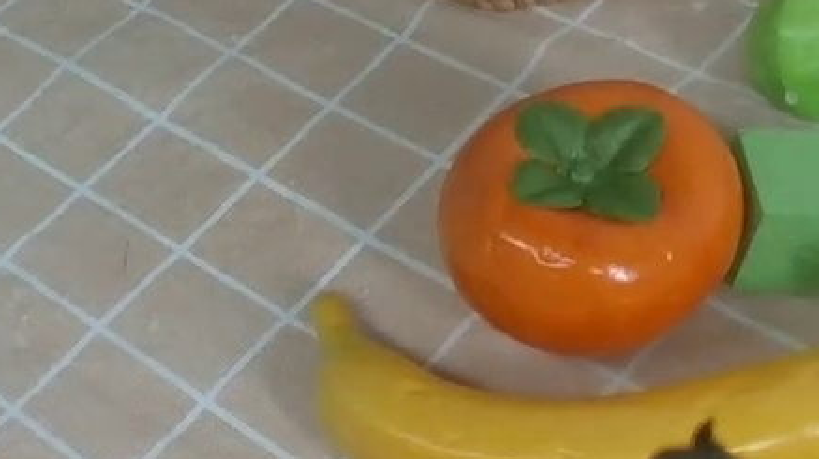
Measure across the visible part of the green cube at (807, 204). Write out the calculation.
Actual size ~ 4.9 cm
Edge pixels: (804, 295), (811, 130)
Size in pixels = sqrt((811 - 804)**2 + (295 - 130)**2) = 165 px
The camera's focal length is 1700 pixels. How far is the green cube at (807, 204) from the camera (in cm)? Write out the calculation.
Depth = focal length * actual size / size in pixels = 1700 * 4.9 / 165 = 50.5 cm
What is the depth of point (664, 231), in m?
0.481
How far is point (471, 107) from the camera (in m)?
0.591
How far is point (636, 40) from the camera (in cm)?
59.6
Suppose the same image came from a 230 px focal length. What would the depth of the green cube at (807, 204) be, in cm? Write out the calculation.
Depth = focal length * actual size / size in pixels = 230 * 4.9 / 165 = 6.8 cm
